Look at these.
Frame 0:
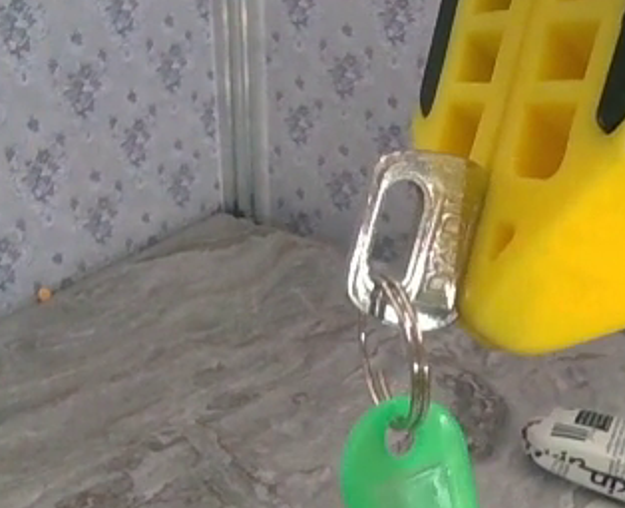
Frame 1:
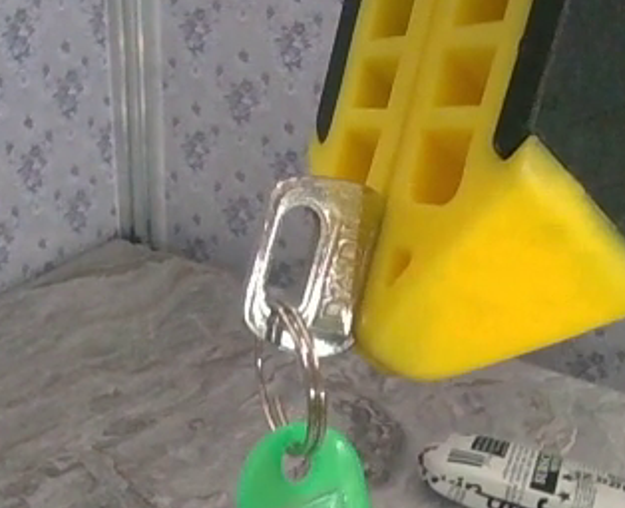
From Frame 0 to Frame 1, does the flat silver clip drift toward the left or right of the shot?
left
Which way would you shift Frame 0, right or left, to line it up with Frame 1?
left
